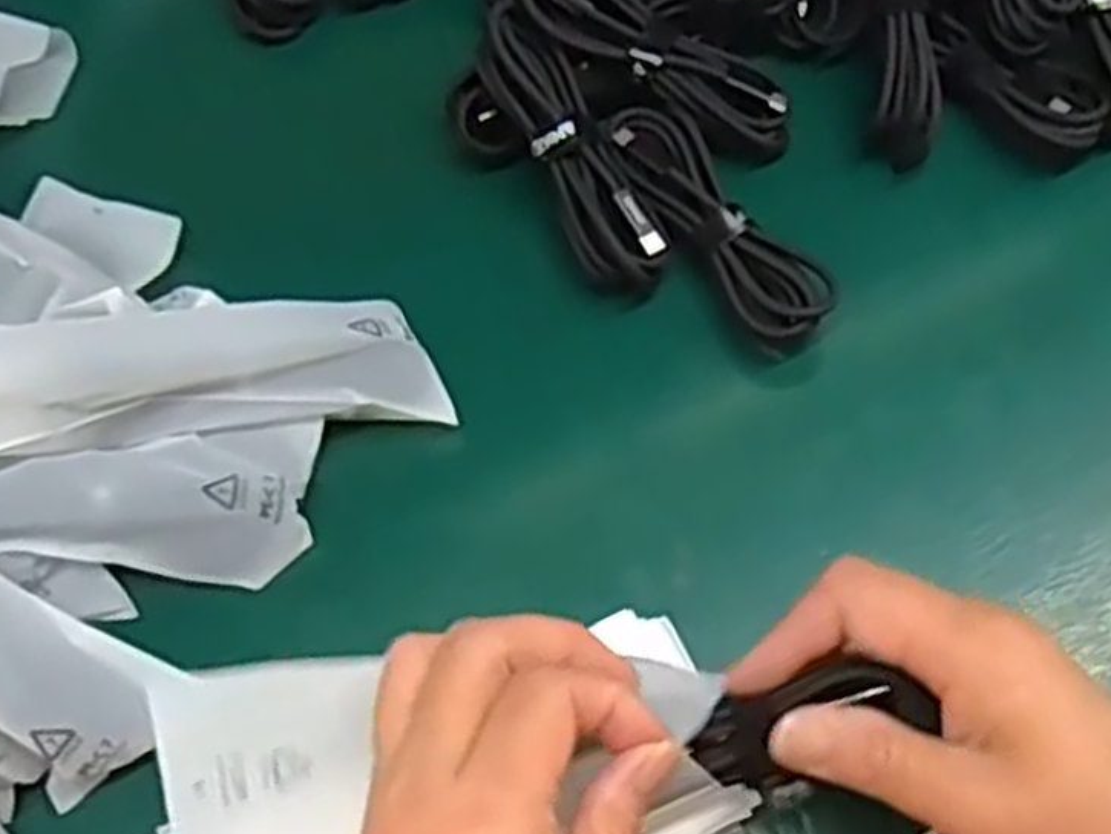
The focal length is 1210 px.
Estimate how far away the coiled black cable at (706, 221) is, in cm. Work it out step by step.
Edges: (616, 115), (814, 335)
Actual span ≈ 11.2 cm
Apparent span = √((814 − 616)² + (335 − 115)²) = 296 px
Distance from the camera = focal length × actual span / apparent span = 1210 × 11.2 / 296 = 45.8 cm
